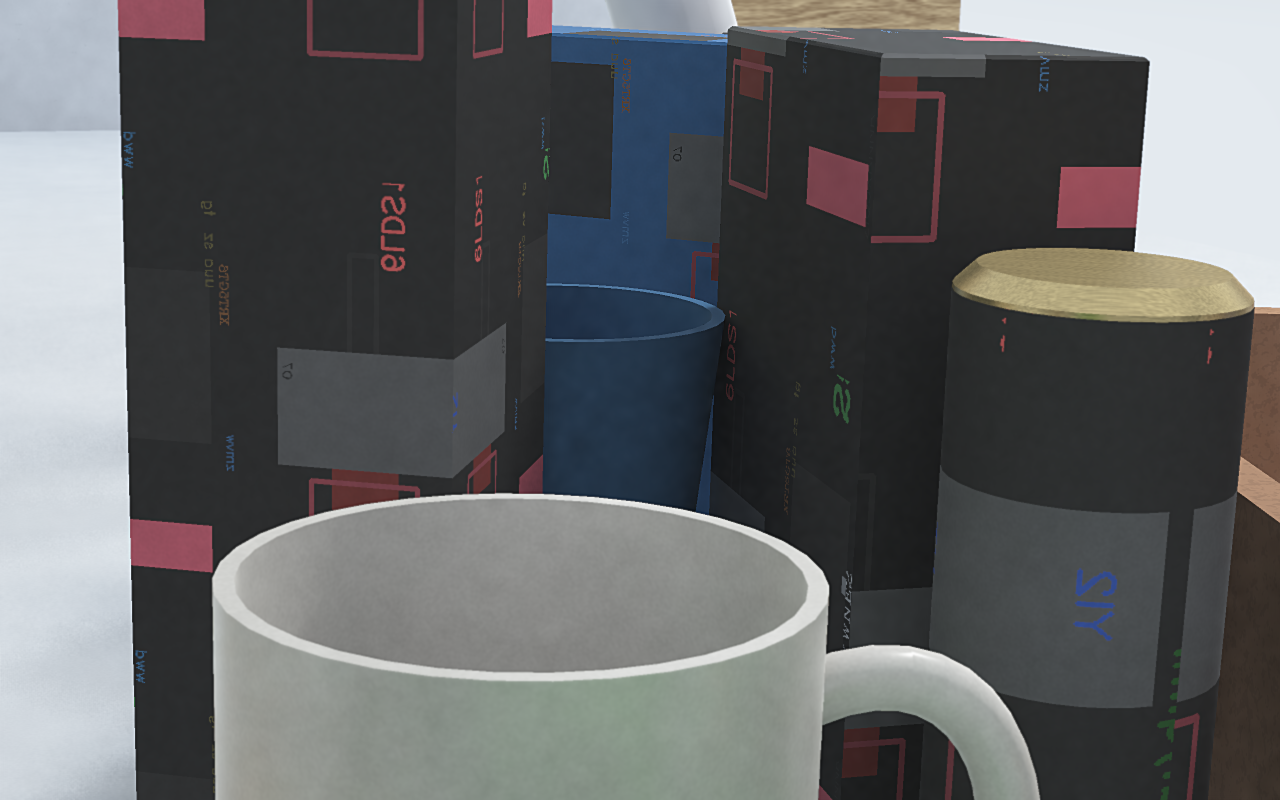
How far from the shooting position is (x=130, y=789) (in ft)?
1.549

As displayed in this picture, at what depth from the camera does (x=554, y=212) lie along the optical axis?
0.576 meters

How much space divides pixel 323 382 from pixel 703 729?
13.8 cm

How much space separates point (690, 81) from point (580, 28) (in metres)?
0.055

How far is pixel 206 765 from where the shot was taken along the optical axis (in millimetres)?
407

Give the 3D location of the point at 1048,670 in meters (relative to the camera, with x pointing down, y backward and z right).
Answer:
(0.047, -0.370, 0.071)

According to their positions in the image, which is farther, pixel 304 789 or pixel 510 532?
pixel 510 532

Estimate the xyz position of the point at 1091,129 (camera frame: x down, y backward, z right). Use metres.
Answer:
(-0.053, -0.418, 0.089)

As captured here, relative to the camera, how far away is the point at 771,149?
46.7 cm

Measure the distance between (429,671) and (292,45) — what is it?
14.8cm

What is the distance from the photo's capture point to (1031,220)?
0.419 meters

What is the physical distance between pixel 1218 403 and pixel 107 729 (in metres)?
0.278

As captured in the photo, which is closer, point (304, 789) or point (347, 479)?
point (304, 789)

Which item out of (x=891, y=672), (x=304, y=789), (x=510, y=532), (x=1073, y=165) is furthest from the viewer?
(x=1073, y=165)

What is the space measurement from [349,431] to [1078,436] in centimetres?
13.0

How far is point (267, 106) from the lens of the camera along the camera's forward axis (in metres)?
0.377

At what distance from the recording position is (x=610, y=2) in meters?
0.730

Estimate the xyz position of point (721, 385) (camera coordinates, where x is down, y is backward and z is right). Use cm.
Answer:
(-0.3, -50.7, 1.9)

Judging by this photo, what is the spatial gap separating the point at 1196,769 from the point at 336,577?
160 mm

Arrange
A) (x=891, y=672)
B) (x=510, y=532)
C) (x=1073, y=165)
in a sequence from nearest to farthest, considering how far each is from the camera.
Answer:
(x=891, y=672), (x=510, y=532), (x=1073, y=165)

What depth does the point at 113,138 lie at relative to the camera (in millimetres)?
1790

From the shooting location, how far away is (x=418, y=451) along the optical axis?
38.5 cm
